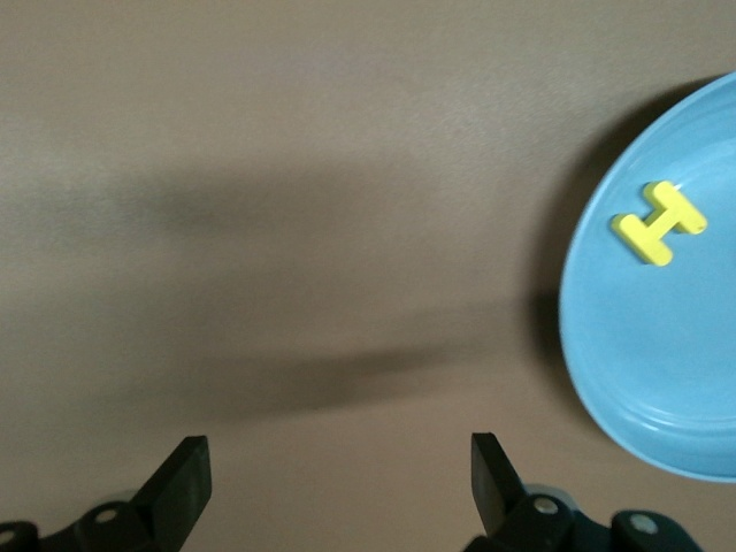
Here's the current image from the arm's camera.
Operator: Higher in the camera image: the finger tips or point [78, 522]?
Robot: The finger tips are higher in the camera image.
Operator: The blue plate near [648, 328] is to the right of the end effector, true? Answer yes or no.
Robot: Yes
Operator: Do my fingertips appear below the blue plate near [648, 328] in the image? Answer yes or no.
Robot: Yes.
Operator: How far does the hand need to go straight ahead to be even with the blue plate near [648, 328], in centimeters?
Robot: 5.9 cm more.
